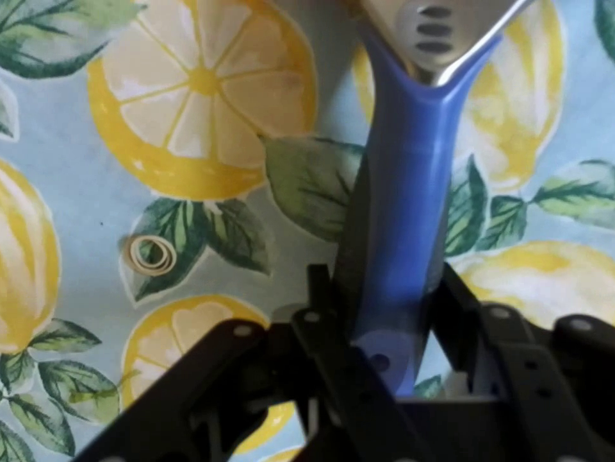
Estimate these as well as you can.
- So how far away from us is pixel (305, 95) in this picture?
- 16.2 centimetres
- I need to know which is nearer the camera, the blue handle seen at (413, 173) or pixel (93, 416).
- the blue handle seen at (413, 173)
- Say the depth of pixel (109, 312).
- 18.6 centimetres
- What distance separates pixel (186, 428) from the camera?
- 8.6 centimetres
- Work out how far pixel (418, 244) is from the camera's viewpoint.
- 13.7 centimetres
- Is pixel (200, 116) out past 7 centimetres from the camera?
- yep
